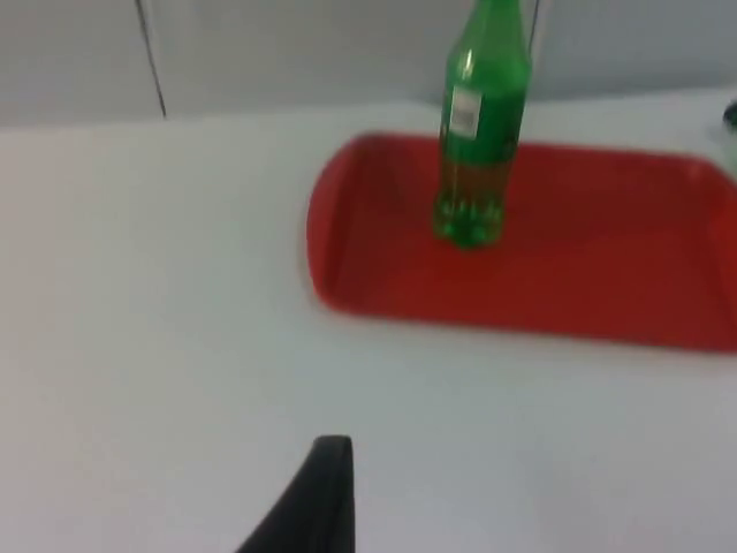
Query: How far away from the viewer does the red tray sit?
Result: 60.8 cm.
